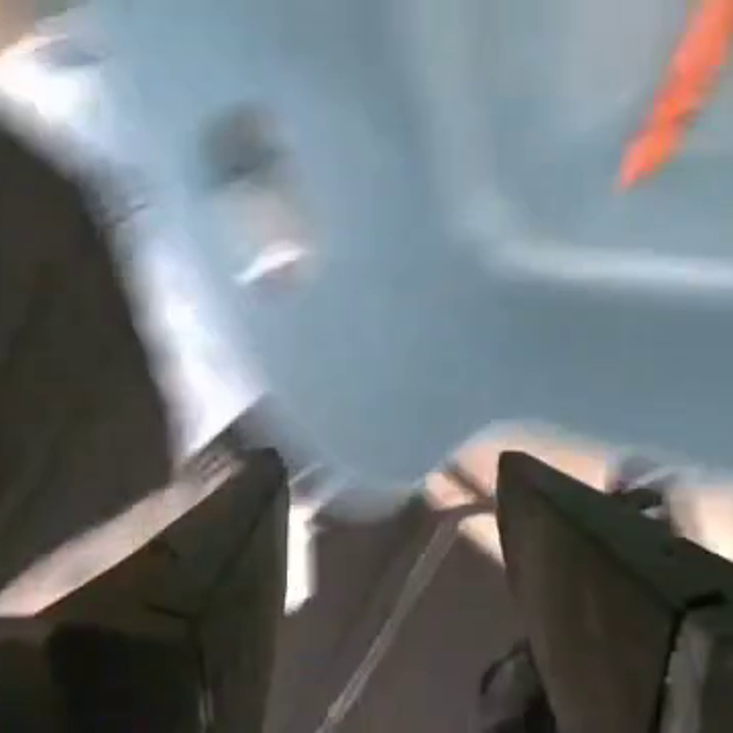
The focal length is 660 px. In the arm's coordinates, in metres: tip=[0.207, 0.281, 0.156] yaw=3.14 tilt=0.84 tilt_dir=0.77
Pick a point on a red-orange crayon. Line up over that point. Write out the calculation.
Red-orange crayon: pixel (679, 92)
Where the gripper would land: (728, 91)
Gap right in the picture ≈ -0.012 m
Gap up in the picture ≈ -0.004 m
Picture right, in the arm's axes = (cos(yaw), sin(yaw)) = (cos(3.14), sin(3.14)) = (-1.000, 0.002)
Picture up, in the arm's axes = (-sin(yaw), cos(yaw)) = (-0.002, -1.000)
Move = gap right · picture right + gap up · picture up = -0.012 · (-1.000, 0.002) + (-0.004) · (-0.002, -1.000) = (0.012, 0.004) m
New position = tip + move = (0.207, 0.281) + (0.012, 0.004) = (0.219, 0.285) m
Length of the move = √(0.012² + 0.004²) = 0.013 m
Lined up already (within 0.02 m)? 0.013 < 0.02, so yes
